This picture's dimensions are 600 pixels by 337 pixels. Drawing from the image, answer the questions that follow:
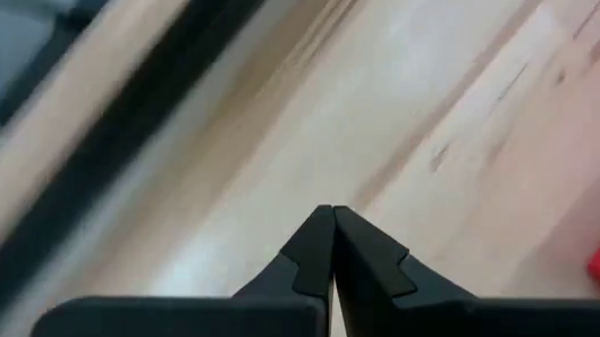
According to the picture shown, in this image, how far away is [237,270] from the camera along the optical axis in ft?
0.565

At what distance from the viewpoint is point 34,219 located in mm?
149

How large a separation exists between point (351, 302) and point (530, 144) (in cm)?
15.0

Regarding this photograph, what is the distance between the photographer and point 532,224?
0.190 m

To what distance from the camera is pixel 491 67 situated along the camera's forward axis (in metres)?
0.172

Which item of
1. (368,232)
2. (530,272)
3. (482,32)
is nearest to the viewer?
(368,232)

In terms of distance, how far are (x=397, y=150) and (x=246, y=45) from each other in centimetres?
8.3

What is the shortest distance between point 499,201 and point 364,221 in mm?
125

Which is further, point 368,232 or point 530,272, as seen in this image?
point 530,272

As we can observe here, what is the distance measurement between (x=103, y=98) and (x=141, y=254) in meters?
0.069

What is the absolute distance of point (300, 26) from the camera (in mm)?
157

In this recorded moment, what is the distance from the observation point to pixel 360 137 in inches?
6.66

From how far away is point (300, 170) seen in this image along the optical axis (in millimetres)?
168

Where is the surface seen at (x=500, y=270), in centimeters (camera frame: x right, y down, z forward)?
(10.6, 5.4, 19.2)

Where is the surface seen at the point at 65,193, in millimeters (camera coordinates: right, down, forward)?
(-96, 10, 150)

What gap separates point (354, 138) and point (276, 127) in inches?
1.43

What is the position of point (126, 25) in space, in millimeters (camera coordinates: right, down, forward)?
(-70, -58, 147)

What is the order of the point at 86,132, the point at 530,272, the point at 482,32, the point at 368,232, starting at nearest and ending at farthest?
the point at 368,232, the point at 86,132, the point at 482,32, the point at 530,272

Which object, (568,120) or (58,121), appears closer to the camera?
(58,121)

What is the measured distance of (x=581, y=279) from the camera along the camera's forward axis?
200 mm

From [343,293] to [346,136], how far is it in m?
0.092

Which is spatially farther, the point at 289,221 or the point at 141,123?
the point at 289,221

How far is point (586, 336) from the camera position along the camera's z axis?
3.6 cm
